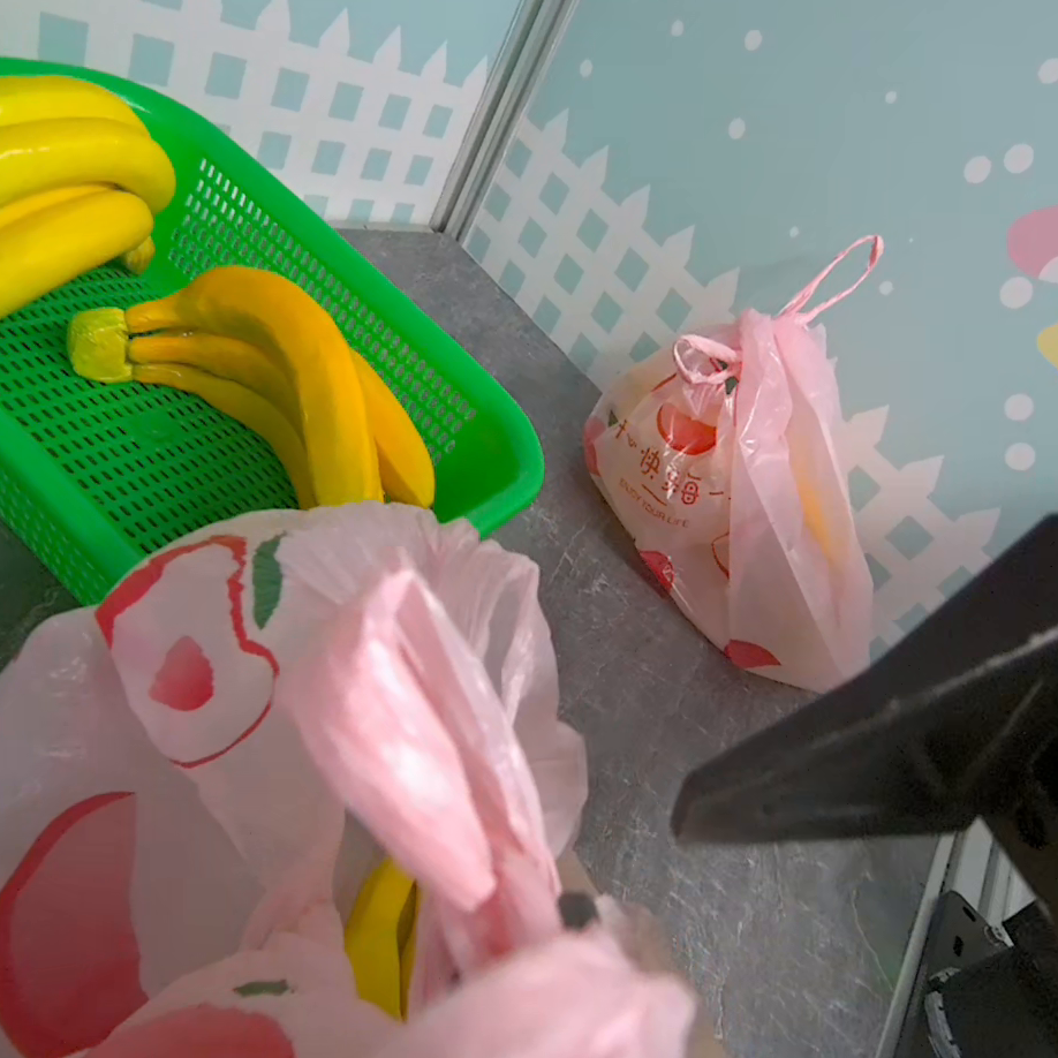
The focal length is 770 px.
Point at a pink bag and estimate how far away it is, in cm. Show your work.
Pixel: (708, 441)
Edge pixels: (585, 455), (841, 463)
Apparent size = √((841 − 585)² + (463 − 455)²) = 256 px
Physical size ≈ 19.1 cm
Depth = focal length × physical size ÷ apparent size = 770 × 19.1 ÷ 256 = 57.4 cm
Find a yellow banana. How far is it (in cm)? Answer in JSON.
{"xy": [1, 100], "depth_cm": 37.8}
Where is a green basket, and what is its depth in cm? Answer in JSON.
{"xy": [140, 441], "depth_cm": 43.2}
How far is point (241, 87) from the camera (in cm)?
61.8
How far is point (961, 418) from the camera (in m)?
0.646
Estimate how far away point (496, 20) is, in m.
0.755
